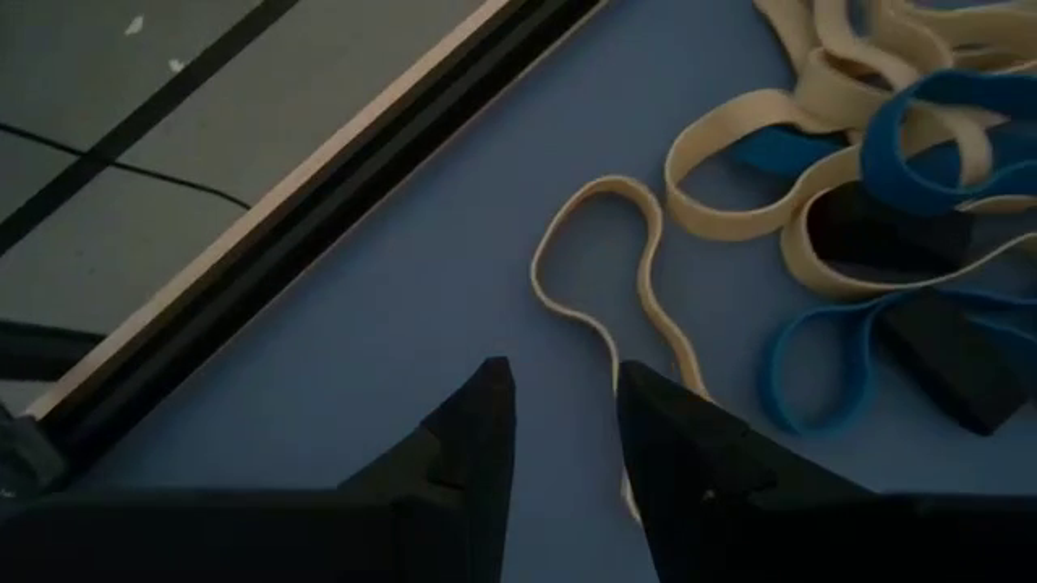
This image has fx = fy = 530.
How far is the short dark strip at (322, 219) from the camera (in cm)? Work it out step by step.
True size: about 2.2 cm
Edge pixels: (302, 196), (337, 236)
Size in the image = sqrt((337 - 302)^2 + (236 - 196)^2) = 53 px
Depth = focal length * true size / size in the image = 530 * 2.2 / 53 = 22.0 cm
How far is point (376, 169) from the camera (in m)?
0.23
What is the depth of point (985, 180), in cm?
18.6
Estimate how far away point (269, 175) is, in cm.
113.0
